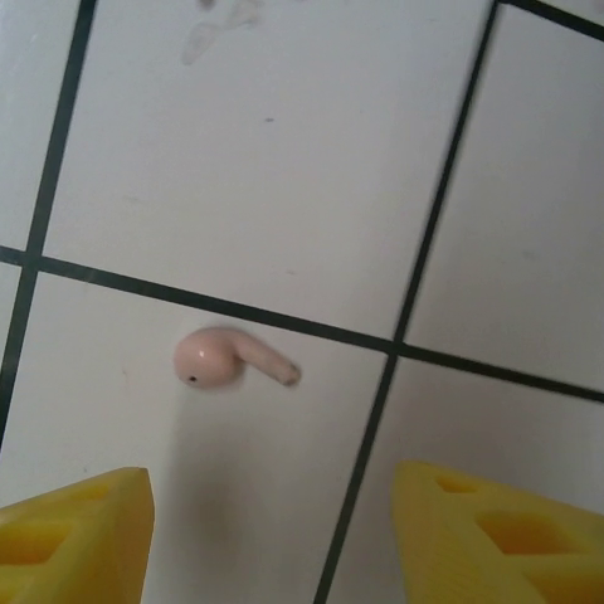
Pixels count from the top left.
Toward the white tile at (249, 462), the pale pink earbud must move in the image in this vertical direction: down.
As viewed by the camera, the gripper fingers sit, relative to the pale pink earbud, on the right.
